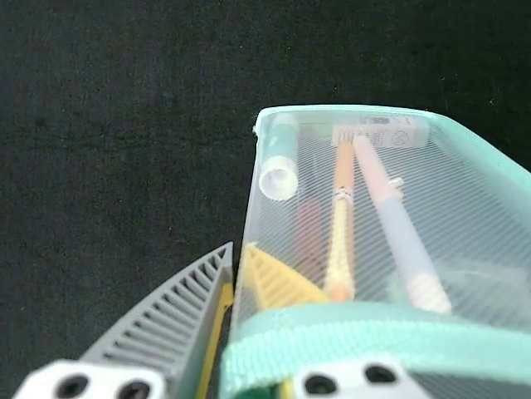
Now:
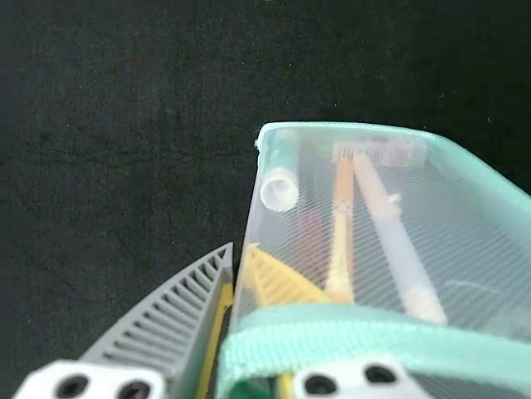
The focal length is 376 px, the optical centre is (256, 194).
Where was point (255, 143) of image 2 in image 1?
[254, 129]
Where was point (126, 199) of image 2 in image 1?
[121, 184]
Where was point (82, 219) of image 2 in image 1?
[76, 205]
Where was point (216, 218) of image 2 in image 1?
[214, 203]
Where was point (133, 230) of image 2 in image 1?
[129, 216]
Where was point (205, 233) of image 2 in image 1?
[203, 220]
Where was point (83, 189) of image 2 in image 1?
[77, 173]
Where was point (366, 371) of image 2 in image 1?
on the gripper
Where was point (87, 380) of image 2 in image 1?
on the gripper
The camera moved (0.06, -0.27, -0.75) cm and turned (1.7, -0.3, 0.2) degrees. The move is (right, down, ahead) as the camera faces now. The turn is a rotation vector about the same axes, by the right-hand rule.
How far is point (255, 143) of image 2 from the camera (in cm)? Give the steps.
Match in image 1: (254, 129)
Lens distortion: small
Corrected for the turn = (254, 129) rotated by (-1.7, 0.3, -0.2) degrees = (256, 140)
Disparity in y = 140 - 143 = -3 px, too small to triangulate
Depth ≈ 27.0 cm
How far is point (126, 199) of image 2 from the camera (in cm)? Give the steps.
Match in image 1: (121, 184)
Lens distortion: small
Corrected for the turn = (121, 184) rotated by (-1.7, 0.3, -0.2) degrees = (123, 196)
Disparity in x = 123 - 126 = -3 px, too small to triangulate
Depth ≈ 27.6 cm
